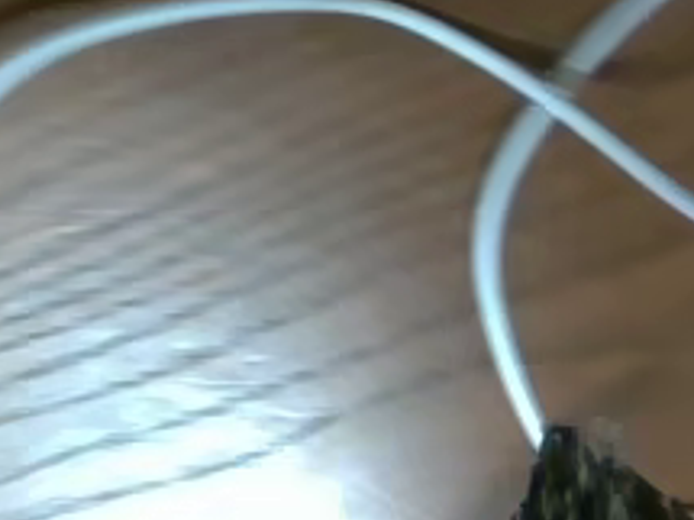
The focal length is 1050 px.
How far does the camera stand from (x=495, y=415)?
0.187 meters

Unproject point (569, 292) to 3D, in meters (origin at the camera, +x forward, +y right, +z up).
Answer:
(0.183, 0.037, -0.005)

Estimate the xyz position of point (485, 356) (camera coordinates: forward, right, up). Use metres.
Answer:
(0.183, 0.023, -0.016)

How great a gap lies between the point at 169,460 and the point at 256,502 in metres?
0.017

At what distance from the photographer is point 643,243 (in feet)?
0.600

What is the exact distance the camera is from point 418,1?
16.1 cm

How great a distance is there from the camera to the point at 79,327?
6.46 inches

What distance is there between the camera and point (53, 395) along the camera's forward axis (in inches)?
6.57

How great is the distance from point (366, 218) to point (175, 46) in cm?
4.1

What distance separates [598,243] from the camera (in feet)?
0.594

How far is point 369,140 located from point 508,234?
0.029 meters

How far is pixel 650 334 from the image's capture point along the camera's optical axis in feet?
0.620

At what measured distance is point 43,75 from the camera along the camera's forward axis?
0.494ft

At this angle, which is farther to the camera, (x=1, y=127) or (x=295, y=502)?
(x=295, y=502)

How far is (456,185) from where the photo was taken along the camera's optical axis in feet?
0.564

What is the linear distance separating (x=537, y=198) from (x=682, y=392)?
0.047 metres

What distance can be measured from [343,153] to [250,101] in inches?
0.68

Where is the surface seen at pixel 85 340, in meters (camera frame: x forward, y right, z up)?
(0.165, -0.042, -0.013)
